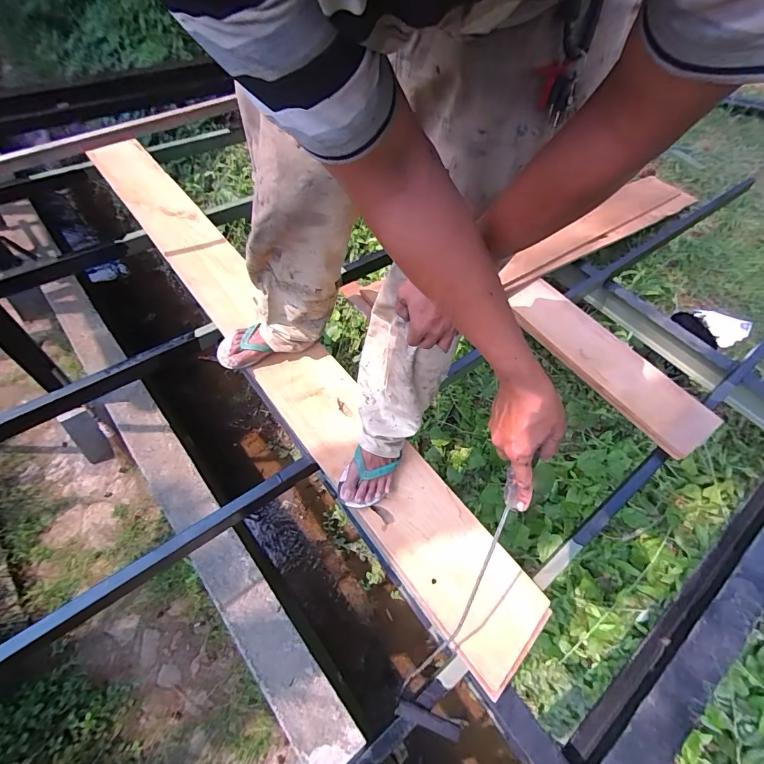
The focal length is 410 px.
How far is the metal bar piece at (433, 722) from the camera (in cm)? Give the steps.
Opposite edges: (397, 706), (461, 732)
True size ≈ 11.7 cm
Size in the image = √((461 - 397)² + (732 - 706)²) = 69 px
Distance = focal length × true size / size in the image = 410 × 11.7 / 69 = 69.5 cm
